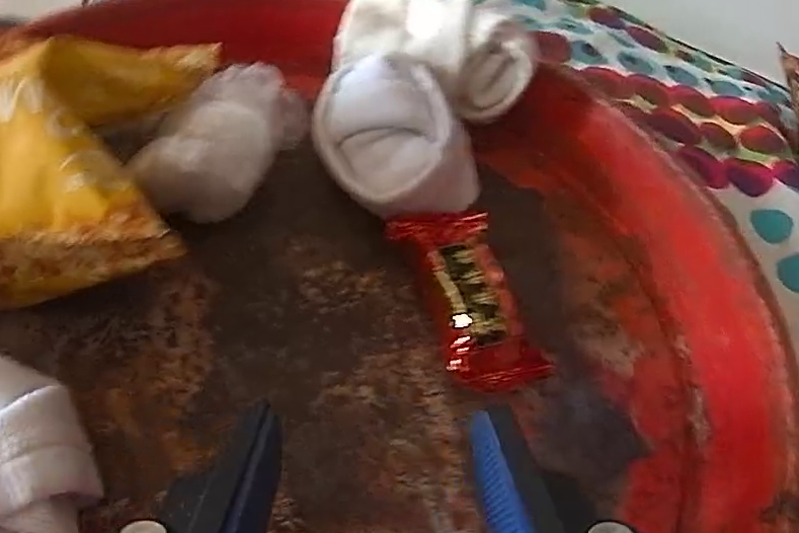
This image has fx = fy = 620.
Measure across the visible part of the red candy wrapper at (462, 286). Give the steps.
Actual size ≈ 6.2 cm
Edge pixels: (432, 216), (507, 389)
Size in the image = √((507 − 432)² + (389 − 216)²) = 189 px
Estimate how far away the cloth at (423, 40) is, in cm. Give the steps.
Actual size ≈ 7.6 cm
Edge pixels: (344, 9), (527, 83)
Size in the image = √((527 − 344)² + (83 − 9)²) = 197 px
Depth = focal length × actual size / size in the image = 620 × 7.6 / 197 = 23.9 cm
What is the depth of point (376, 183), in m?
0.202
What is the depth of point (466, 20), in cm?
22.2
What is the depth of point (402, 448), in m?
0.168
